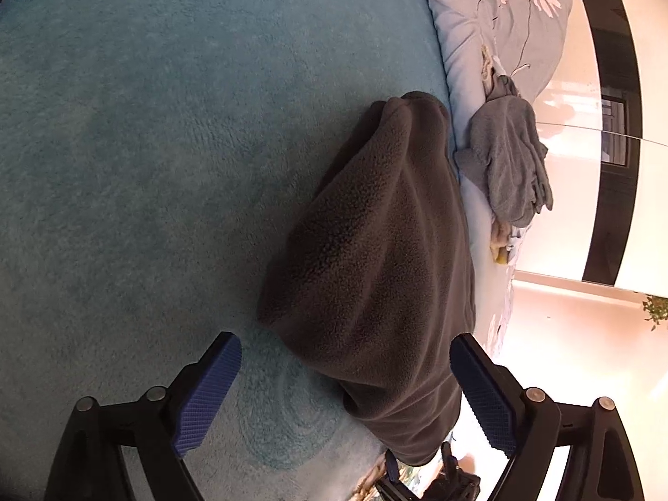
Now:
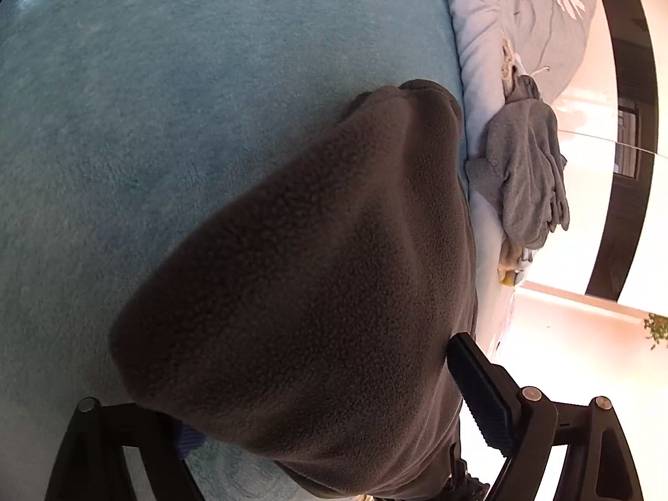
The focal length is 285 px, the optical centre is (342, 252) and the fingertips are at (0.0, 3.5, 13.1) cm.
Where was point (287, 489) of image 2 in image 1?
[327, 427]
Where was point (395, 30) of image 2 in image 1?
[393, 49]
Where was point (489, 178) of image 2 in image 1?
[474, 164]
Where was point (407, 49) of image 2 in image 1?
[402, 63]
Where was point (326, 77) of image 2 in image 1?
[351, 88]
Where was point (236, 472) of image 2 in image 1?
[292, 394]
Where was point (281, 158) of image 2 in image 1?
[328, 143]
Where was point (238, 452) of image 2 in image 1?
[295, 373]
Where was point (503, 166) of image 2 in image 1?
[485, 153]
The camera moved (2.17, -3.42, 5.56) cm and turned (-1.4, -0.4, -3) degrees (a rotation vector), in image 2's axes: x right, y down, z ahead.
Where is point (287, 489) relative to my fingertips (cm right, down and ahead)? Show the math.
In image 1: (327, 427)
Lens distortion: too large to triangulate
Estimated depth ~ 15.2 cm
Right of the camera ~ -4.1 cm
Down from the camera ~ 17.4 cm
From the fingertips = (right, down, depth) - fingertips = (-4.1, 17.4, 15.2) - (0.0, 3.5, 13.1) = (-4.1, 13.9, 2.1) cm
Would closing now pinch that exact spot? no
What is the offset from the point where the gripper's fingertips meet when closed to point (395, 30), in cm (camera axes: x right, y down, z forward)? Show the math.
In image 1: (393, 49)
Lens distortion: too large to triangulate
Estimated depth ~ 15.8 cm
Right of the camera ~ 3.8 cm
Down from the camera ~ -16.2 cm
From the fingertips = (right, down, depth) - fingertips = (3.8, -16.2, 15.8) - (0.0, 3.5, 13.1) = (3.8, -19.7, 2.7) cm
Would closing now pinch that exact spot? no
